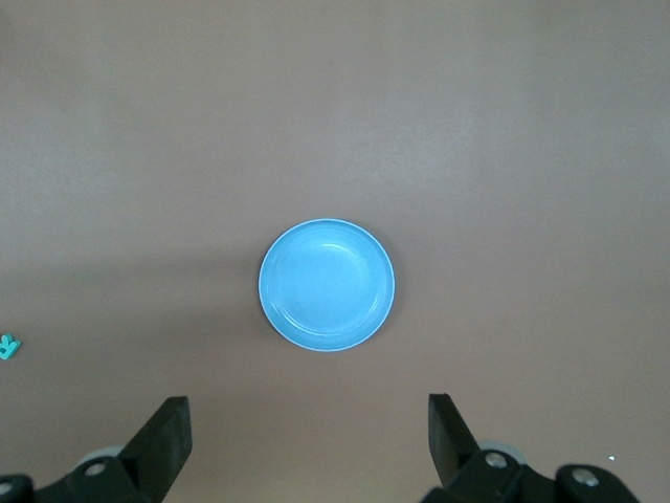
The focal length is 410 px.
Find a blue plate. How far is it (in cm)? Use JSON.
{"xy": [327, 282], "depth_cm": 60.7}
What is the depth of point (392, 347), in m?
0.626
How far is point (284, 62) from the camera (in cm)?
57.1
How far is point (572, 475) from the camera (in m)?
0.096
